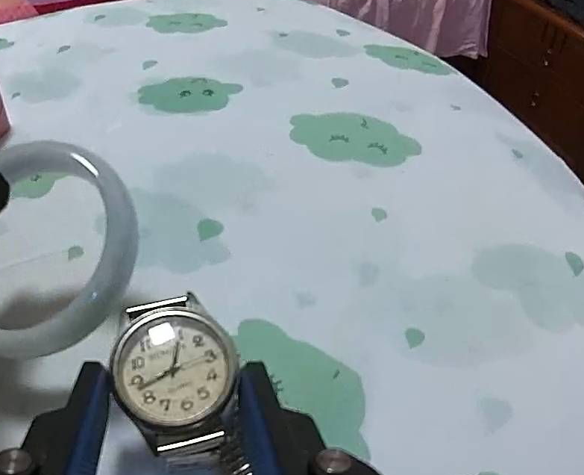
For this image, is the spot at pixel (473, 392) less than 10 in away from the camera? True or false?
True.

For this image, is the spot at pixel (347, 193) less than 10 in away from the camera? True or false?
True.

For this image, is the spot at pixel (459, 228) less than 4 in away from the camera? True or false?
False.

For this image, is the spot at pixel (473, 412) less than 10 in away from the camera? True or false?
True.

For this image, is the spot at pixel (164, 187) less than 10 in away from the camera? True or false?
True.

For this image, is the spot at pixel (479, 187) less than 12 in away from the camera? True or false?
True.

